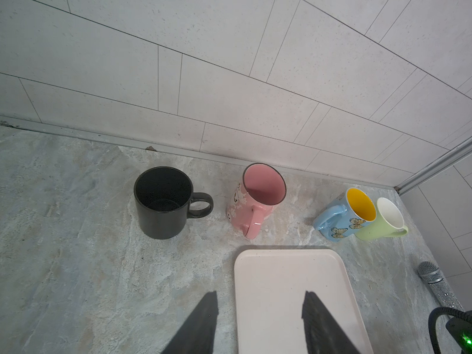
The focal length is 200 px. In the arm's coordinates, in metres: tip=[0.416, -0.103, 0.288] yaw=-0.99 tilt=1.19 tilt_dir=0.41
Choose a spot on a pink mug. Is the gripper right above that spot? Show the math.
Pink mug: pixel (261, 191)
Where the gripper would land: (189, 338)
Offset right in the image ~ 0.085 m
Offset up in the image ~ 0.232 m
Image right, in the arm's axes = (cos(yaw), sin(yaw)) = (cos(-0.99), sin(-0.99)) = (0.549, -0.836)
Image up, in the arm's axes = (-sin(yaw), cos(yaw)) = (0.836, 0.549)
Move = offset right * image right + offset up * image up = 0.085 * (0.549, -0.836) + 0.232 * (0.836, 0.549) = (0.241, 0.056) m
Target = tip + move = (0.416, -0.103) + (0.241, 0.056) = (0.657, -0.047) m
Length of the move = sqrt(0.241**2 + 0.056**2) = 0.247 m
Lined up (within 0.02 m)? 0.247 >= 0.02, so no
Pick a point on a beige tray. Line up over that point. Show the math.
Beige tray: pixel (274, 274)
Where the gripper would land: (189, 338)
Offset right in the image ~ 0.141 m
Offset up in the image ~ 0.098 m
Image right, in the arm's axes = (cos(yaw), sin(yaw)) = (cos(-0.99), sin(-0.99)) = (0.549, -0.836)
Image up, in the arm's axes = (-sin(yaw), cos(yaw)) = (0.836, 0.549)
Move = offset right * image right + offset up * image up = 0.141 * (0.549, -0.836) + 0.098 * (0.836, 0.549) = (0.159, -0.064) m
Target = tip + move = (0.416, -0.103) + (0.159, -0.064) = (0.575, -0.167) m
Length of the move = sqrt(0.159**2 + (-0.064)**2) = 0.171 m
Lined up to begin with (within 0.02 m)? 0.171 >= 0.02, so no
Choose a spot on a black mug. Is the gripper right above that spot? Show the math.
Black mug: pixel (164, 196)
Where the gripper would land: (189, 338)
Offset right in the image ~ -0.091 m
Offset up in the image ~ 0.197 m
Image right, in the arm's axes = (cos(yaw), sin(yaw)) = (cos(-0.99), sin(-0.99)) = (0.549, -0.836)
Image up, in the arm's axes = (-sin(yaw), cos(yaw)) = (0.836, 0.549)
Move = offset right * image right + offset up * image up = -0.091 * (0.549, -0.836) + 0.197 * (0.836, 0.549) = (0.115, 0.184) m
Target = tip + move = (0.416, -0.103) + (0.115, 0.184) = (0.531, 0.081) m
Length of the move = sqrt(0.115**2 + 0.184**2) = 0.217 m
Lined up (within 0.02 m)? 0.217 >= 0.02, so no
